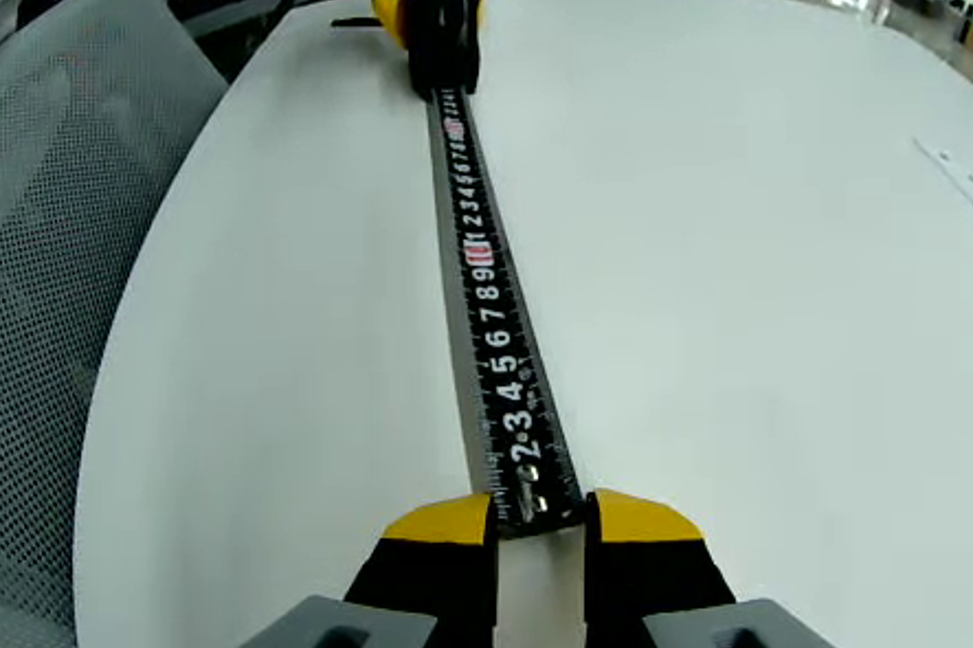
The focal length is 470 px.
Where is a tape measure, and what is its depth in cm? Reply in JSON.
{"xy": [521, 460], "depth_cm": 12.1}
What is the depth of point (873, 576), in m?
0.10
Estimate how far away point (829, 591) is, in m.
0.10
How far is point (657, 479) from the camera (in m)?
0.13
